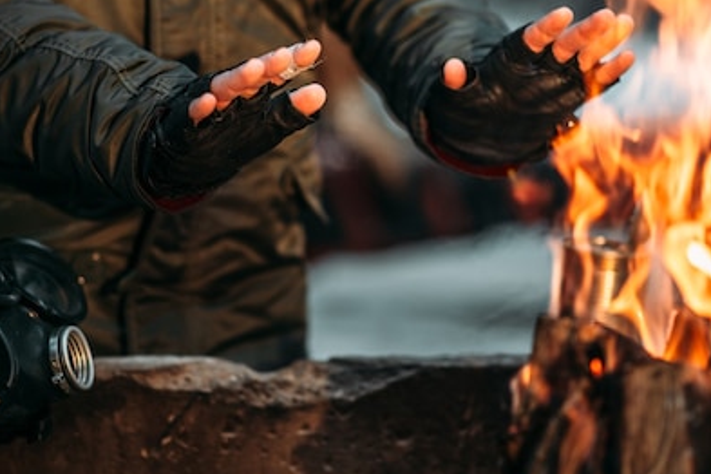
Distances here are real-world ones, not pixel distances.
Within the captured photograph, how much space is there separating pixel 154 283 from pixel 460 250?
664 cm

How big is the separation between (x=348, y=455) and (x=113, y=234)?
2.13ft

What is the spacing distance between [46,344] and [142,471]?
1.38ft

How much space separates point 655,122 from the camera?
3.97 metres

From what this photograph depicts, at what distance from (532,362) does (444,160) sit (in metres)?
0.95

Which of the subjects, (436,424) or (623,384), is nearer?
(623,384)

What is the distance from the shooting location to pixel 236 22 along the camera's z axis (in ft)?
10.9

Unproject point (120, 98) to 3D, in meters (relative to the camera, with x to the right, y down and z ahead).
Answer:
(-0.40, -0.23, 2.76)

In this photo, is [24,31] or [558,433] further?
[24,31]

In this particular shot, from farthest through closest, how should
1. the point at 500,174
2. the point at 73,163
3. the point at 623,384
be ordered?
the point at 500,174 → the point at 73,163 → the point at 623,384

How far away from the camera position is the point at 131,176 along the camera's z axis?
2.73 metres

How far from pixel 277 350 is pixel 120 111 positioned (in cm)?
100

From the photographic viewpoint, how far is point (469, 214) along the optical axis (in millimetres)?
9188

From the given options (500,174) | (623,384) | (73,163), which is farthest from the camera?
(500,174)

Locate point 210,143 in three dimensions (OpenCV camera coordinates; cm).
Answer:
(-23, -15, 264)

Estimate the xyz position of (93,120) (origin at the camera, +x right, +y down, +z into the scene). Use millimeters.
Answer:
(-443, -197, 2773)

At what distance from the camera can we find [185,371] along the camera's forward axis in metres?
3.15

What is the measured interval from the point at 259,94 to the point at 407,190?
6.12 meters

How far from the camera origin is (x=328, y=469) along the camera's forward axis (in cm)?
325

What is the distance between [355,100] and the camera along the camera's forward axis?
8.81m

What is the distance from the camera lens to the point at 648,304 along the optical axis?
2792 mm

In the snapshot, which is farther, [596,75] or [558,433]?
[596,75]

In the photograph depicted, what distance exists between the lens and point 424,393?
3.32 meters
